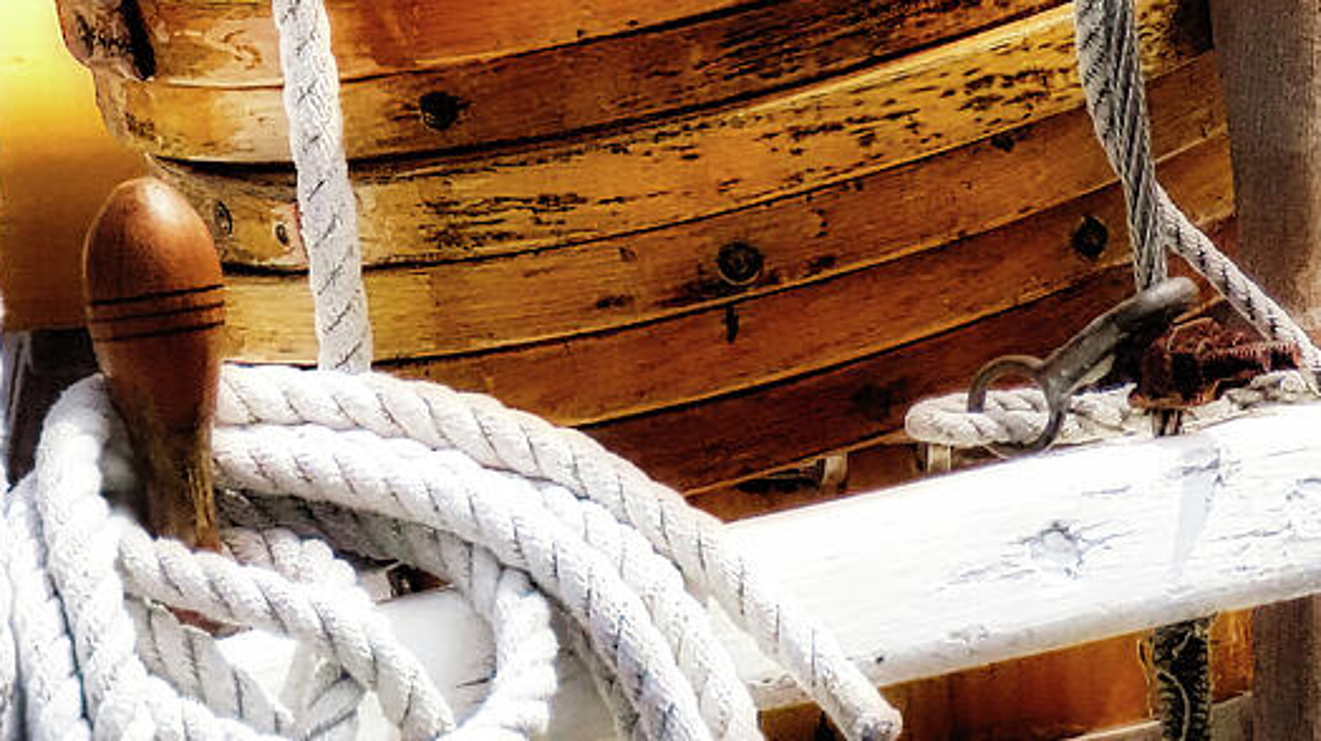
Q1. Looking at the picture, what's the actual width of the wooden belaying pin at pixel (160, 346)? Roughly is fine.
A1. about 4 cm

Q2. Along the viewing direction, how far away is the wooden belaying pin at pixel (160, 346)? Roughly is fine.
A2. about 125 cm

